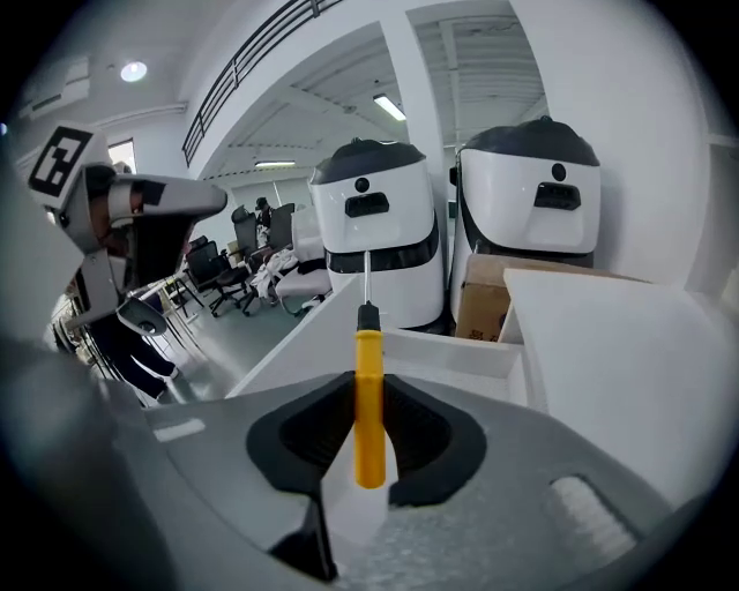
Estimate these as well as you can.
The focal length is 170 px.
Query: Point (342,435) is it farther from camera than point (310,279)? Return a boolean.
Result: False
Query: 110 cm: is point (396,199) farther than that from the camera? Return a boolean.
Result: False
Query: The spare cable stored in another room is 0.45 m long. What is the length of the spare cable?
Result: The spare cable is 0.45 m long.
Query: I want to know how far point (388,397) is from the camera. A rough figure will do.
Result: 9 cm.
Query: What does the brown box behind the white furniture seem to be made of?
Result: It seems to be made of cardboard.
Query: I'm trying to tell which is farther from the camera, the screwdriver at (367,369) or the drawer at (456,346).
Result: The drawer.
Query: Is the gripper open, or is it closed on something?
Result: Closed on something
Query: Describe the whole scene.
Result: A gripper holds a yellow-handled screwdriver upright in front of an open white drawer. Behind it stand two rounded white machines with dark tops, next to a brown box. Office chairs, part of a person and another device with a black-and-white marker can be seen on the left of the bright indoor space.
